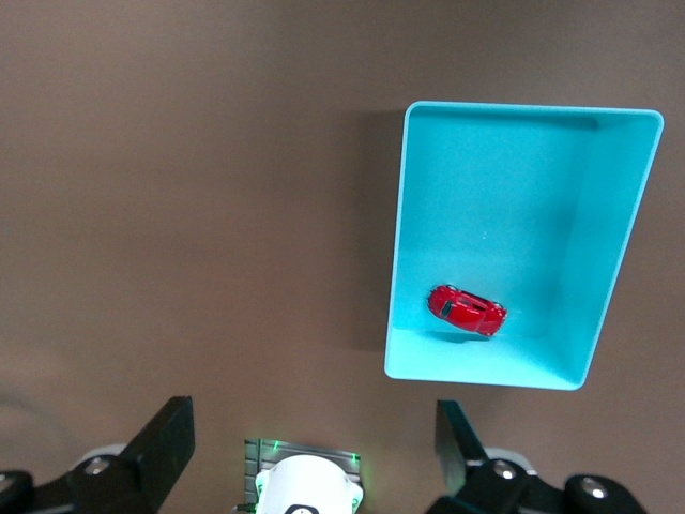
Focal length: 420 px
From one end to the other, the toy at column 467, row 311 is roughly 4 inches.
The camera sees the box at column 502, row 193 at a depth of 19 inches.
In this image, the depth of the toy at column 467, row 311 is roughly 20 inches.
